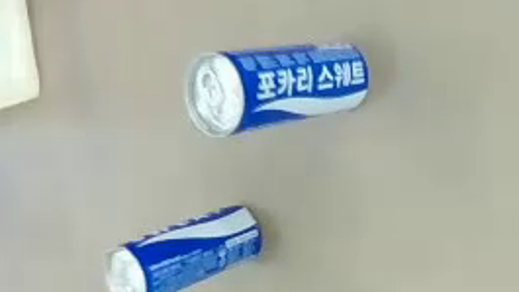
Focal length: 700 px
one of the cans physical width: 5.1 cm
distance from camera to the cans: 54.5 cm
